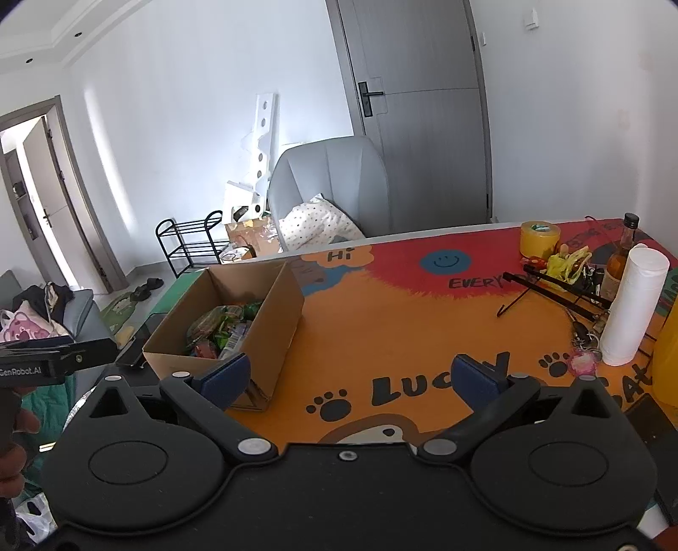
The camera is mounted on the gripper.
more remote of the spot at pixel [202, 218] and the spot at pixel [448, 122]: The spot at pixel [202, 218].
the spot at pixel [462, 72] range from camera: 1.55 metres.
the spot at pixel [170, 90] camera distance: 1.71 metres.
